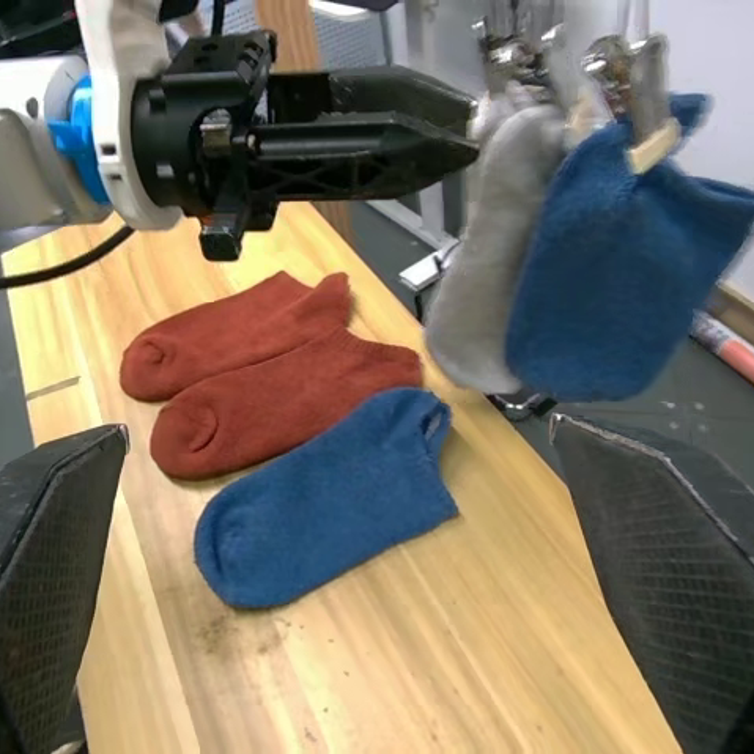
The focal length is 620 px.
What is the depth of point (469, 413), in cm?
39.2
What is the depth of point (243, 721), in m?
0.30
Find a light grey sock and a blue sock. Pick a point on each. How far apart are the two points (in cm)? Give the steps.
Light grey sock: pixel (521, 156), depth ~ 25.4 cm
Blue sock: pixel (630, 251), depth ~ 25.4 cm
Gap across the image ~ 6.0 cm
Depth gap = 25.4 - 25.4 = 0.0 cm
Distance = sqrt(gap across the image**2 + depth gap**2) = sqrt(6.0**2 + 0.0**2) = 6.0 cm
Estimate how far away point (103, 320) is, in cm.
53.7
